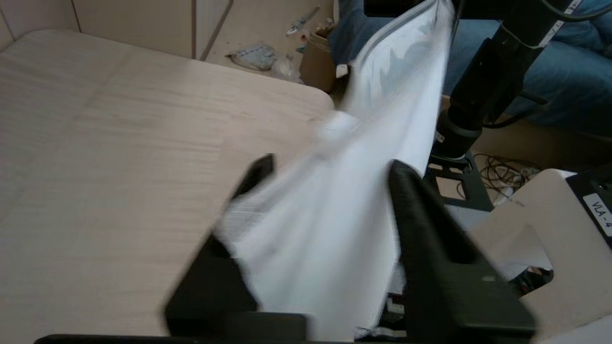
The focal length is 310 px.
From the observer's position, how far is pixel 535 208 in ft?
1.02

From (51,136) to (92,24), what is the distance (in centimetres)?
16.5

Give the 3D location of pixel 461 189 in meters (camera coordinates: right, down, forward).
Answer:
(0.307, 0.029, 0.601)

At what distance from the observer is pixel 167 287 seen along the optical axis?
213 millimetres

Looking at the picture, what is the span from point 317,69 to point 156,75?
130.9 centimetres

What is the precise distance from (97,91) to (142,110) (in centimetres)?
4.8

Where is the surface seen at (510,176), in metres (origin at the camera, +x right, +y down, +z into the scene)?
(1.081, 0.012, 1.607)

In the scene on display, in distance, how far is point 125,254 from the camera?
0.22 meters

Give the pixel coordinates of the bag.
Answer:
(334,201)

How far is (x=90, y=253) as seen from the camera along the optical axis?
21.4 centimetres

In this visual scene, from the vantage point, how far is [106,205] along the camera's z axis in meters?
0.24

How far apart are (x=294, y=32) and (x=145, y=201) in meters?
1.98

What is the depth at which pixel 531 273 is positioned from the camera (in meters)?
0.48

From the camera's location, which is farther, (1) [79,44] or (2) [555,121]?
(2) [555,121]

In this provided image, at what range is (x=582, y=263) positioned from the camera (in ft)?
0.83

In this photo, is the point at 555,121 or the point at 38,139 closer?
the point at 38,139

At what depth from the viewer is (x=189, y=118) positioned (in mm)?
319
